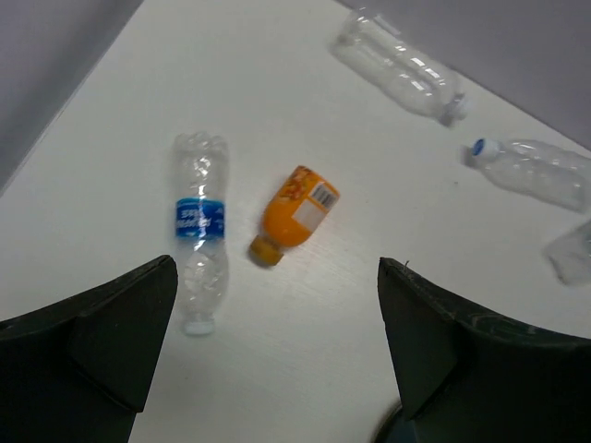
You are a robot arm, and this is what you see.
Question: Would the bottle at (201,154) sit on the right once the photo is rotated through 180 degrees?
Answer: Yes

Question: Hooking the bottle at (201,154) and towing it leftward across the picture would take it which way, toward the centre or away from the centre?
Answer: Away from the centre

